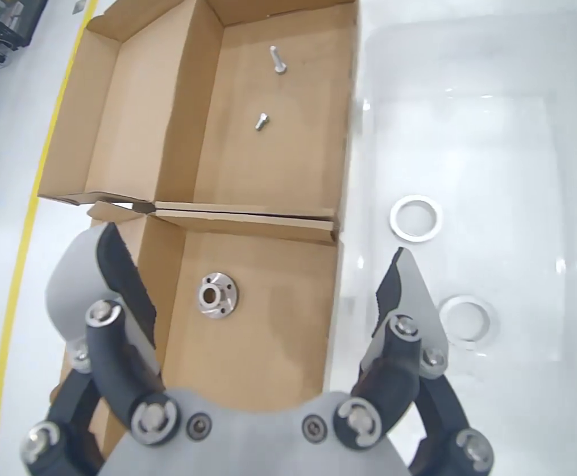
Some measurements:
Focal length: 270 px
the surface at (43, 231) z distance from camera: 1360 mm
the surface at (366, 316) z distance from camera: 293 mm
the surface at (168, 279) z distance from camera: 337 mm
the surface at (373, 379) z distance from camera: 75 mm
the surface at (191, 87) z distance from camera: 350 mm
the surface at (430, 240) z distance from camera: 291 mm
